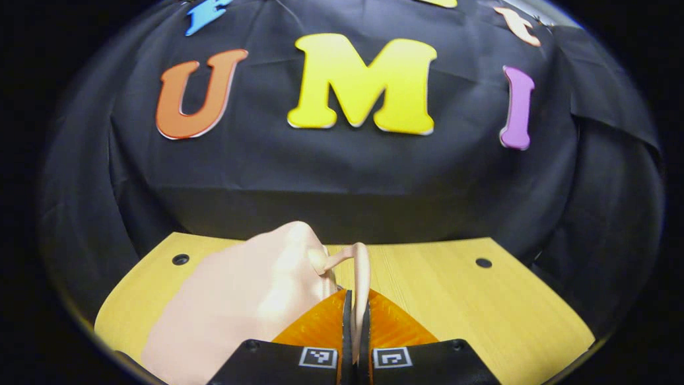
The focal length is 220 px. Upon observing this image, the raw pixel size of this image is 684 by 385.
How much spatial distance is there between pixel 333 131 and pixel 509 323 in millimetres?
592

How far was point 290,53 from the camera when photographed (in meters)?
0.37

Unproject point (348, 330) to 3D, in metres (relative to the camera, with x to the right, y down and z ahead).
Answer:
(0.001, 0.076, 0.082)

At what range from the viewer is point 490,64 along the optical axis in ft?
1.22

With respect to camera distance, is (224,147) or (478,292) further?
(224,147)

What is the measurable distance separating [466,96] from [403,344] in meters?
0.56

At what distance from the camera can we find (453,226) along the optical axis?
0.51m

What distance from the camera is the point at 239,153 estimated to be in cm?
43.4

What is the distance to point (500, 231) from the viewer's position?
0.53 meters

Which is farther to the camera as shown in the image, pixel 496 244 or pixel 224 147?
pixel 496 244

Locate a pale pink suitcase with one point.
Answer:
[237,299]

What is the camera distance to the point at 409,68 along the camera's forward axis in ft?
1.28

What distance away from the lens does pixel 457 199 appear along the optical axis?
1.586 feet

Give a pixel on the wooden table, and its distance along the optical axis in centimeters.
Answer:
[468,306], 30.5 centimeters

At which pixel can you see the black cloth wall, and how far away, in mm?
(362,180), 462 mm

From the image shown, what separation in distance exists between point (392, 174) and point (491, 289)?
0.39 m

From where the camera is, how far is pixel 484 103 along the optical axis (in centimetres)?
40.7

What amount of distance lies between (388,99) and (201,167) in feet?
1.57

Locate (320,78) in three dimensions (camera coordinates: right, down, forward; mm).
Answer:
(-53, -282, 396)

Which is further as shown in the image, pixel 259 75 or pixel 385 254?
pixel 385 254
